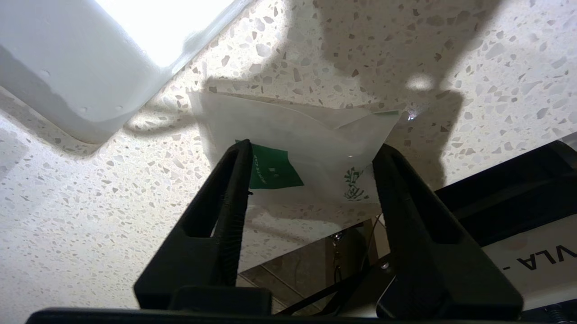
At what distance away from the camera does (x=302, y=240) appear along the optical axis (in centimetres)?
19.2

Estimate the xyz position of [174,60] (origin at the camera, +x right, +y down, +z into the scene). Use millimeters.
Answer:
(-50, -45, 127)

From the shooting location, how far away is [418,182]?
0.10 meters

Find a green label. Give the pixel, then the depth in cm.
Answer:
[276, 170], 14.5 cm

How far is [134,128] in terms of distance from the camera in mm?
150

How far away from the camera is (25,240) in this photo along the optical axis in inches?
8.68

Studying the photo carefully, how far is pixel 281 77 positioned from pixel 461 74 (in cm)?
7.3

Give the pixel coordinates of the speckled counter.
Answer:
(90,216)

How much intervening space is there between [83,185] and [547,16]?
0.24 meters

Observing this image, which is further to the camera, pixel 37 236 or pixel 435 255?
pixel 37 236

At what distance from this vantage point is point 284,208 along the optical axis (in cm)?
17.5

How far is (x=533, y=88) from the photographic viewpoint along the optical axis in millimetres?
120

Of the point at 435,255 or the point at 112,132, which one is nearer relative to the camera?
the point at 435,255

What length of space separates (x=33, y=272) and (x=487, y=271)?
32.7cm

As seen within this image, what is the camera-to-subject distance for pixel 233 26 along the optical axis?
0.12 meters

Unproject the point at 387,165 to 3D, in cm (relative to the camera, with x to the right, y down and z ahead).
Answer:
(3.8, 0.0, 11.6)

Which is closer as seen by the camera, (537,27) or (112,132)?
(537,27)

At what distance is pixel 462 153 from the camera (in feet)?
0.47

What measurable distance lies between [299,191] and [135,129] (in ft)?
0.30
